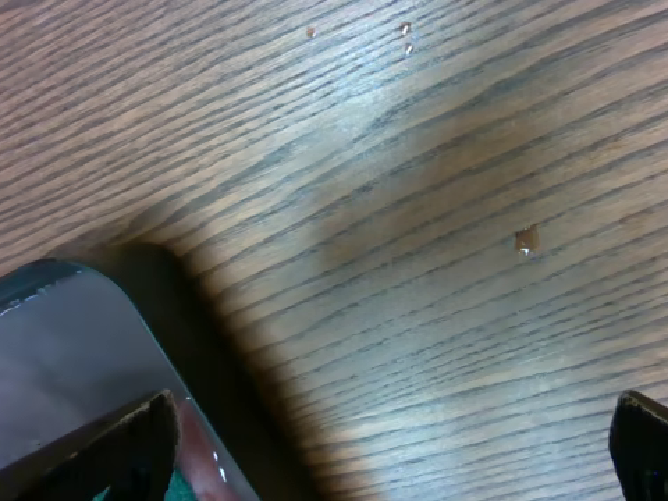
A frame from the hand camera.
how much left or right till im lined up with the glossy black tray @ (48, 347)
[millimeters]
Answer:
153 millimetres left
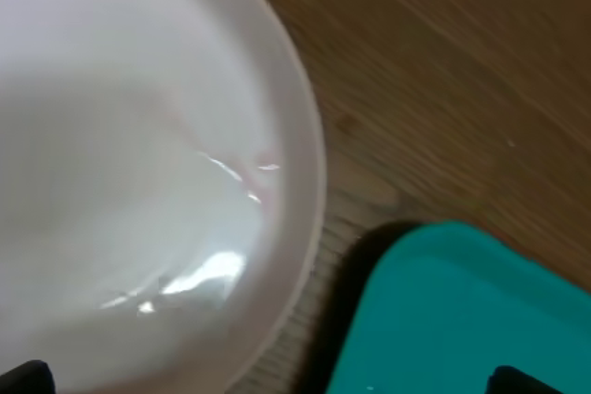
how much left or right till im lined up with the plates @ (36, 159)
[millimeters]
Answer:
83 millimetres left
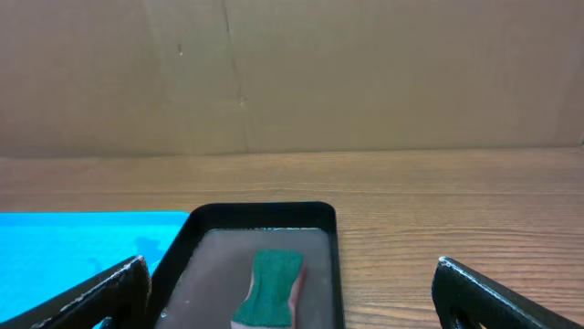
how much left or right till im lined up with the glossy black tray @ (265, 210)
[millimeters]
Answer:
34 millimetres left
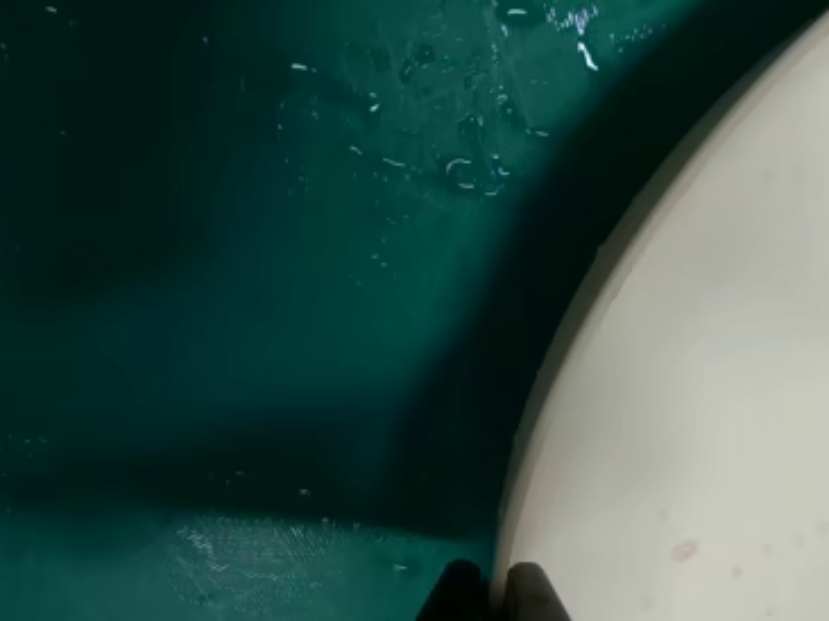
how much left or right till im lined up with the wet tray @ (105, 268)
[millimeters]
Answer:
42 millimetres left
